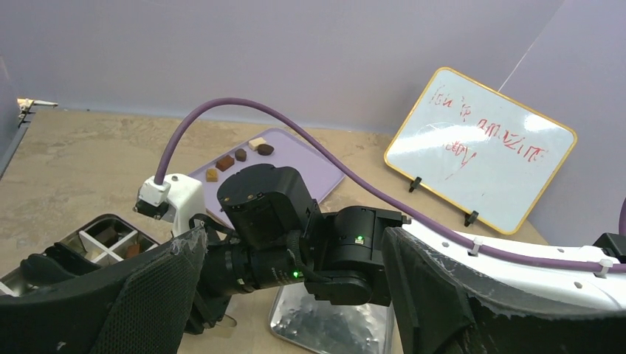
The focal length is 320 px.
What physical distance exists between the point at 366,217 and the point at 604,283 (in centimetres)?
19.0

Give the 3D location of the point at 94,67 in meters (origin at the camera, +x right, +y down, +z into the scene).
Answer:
(-0.439, -0.222, 0.618)

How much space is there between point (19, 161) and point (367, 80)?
71.9 cm

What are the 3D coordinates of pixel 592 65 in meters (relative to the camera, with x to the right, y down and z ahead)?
(0.638, -0.267, 0.729)

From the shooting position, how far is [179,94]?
70.3 cm

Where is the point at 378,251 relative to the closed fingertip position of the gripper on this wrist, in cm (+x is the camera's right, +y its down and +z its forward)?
(5.8, 3.4, 11.3)

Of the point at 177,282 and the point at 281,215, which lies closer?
the point at 177,282

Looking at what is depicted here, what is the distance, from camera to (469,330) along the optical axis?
0.076 m

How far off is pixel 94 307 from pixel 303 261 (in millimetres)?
203

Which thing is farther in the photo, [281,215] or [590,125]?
[590,125]

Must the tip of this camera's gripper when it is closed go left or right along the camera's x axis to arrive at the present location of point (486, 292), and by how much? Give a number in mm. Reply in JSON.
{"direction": "right", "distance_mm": 49}

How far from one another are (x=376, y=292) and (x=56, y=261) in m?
0.336

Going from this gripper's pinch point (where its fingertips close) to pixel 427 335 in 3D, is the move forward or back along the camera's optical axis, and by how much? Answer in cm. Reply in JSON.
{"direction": "back", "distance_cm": 4.5}

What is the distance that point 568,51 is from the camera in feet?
2.544

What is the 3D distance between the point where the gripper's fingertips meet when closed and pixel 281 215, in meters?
0.107

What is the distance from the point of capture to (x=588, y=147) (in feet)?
2.408

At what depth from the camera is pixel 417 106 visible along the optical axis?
77.8 centimetres

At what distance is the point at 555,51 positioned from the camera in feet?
2.632

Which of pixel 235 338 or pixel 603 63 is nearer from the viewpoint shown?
pixel 235 338

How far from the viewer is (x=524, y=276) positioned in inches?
9.66

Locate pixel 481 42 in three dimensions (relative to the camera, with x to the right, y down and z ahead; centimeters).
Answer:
(42.4, -35.7, 81.4)

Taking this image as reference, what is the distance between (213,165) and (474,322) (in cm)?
61.7

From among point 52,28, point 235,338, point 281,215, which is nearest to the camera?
point 281,215

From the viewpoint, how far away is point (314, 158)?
29.29 inches

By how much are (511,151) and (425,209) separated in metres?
0.238

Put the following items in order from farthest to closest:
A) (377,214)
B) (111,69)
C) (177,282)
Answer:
(111,69) > (377,214) > (177,282)

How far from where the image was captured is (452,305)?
85mm
